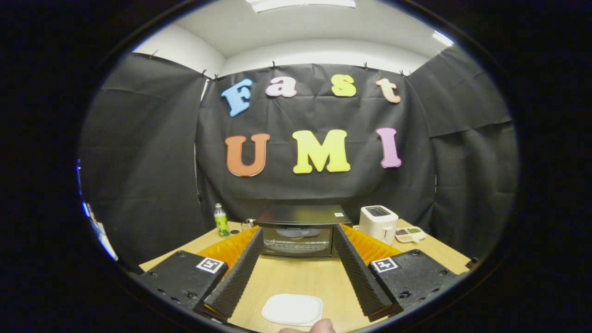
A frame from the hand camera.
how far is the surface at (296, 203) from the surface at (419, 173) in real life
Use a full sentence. A straight line from the surface at (419, 173) to the surface at (296, 203) would be 901 mm long.
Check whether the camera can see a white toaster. yes
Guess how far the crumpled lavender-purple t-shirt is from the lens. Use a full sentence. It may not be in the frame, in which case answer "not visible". not visible
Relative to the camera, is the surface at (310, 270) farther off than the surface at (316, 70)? no
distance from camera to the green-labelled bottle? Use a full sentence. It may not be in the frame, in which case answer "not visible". The camera's distance to the green-labelled bottle comes out to 591 mm.
